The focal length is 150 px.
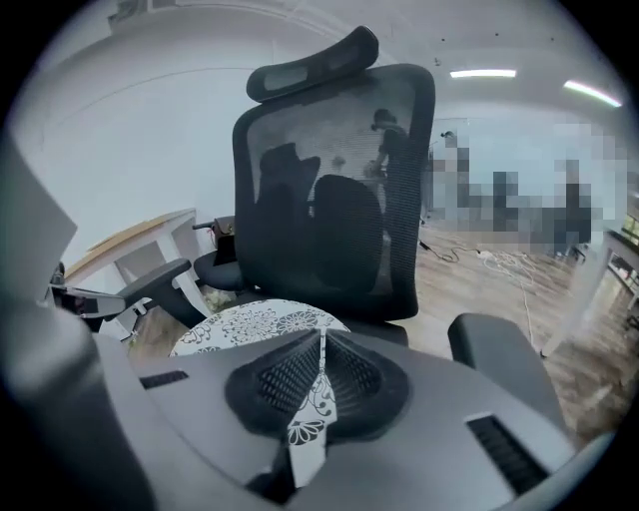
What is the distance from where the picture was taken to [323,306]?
1.136 feet

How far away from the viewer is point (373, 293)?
0.278 m

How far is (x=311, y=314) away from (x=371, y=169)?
31.0 cm

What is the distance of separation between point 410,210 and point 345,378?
231 mm

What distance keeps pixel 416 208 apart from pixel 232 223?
2.880 feet

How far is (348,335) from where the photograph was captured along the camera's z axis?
0.091 metres

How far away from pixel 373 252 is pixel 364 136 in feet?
0.671

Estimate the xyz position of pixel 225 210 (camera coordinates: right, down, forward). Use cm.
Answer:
(-85.1, -39.1, 116.5)

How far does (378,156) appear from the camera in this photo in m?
0.215

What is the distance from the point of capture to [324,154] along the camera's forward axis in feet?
0.830

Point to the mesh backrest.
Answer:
(339, 190)

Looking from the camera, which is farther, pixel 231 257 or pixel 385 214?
pixel 231 257

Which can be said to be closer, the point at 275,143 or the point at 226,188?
the point at 275,143

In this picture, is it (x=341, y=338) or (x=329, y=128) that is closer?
(x=341, y=338)

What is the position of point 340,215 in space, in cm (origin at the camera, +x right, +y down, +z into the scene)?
(3.4, -7.1, 26.5)

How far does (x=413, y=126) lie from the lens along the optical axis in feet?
0.580

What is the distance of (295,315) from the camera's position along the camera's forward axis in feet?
1.059

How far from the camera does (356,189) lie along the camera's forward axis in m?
0.243
